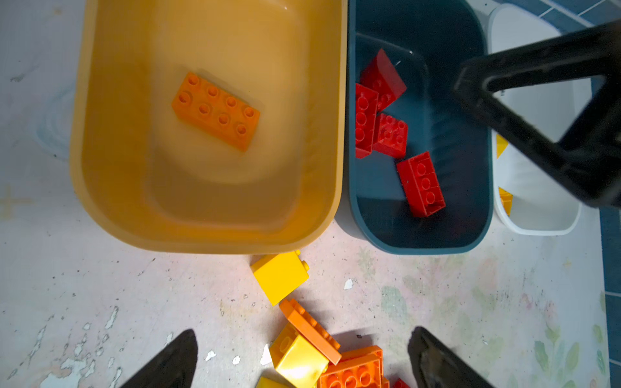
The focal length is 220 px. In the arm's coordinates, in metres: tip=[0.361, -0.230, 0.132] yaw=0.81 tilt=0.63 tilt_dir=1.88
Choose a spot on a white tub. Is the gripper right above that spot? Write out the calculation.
White tub: pixel (538, 228)
Spot straight below the gripper: (263, 285)
Error right in the image ≈ 0.318 m
Error up in the image ≈ 0.043 m
Image right, in the arm's axes = (cos(yaw), sin(yaw)) = (cos(0.81), sin(0.81)) = (0.689, 0.724)
Image up, in the arm's axes = (-sin(yaw), cos(yaw)) = (-0.724, 0.689)
Move = error right × image right + error up × image up = 0.318 × (0.689, 0.724) + 0.043 × (-0.724, 0.689) = (0.188, 0.260) m
New position = tip + move = (0.361, -0.230) + (0.188, 0.260) = (0.549, 0.030) m
Length of the move = √(0.188² + 0.260²) = 0.321 m
Lined up (within 0.02 m)? 0.321 ≥ 0.02, so no
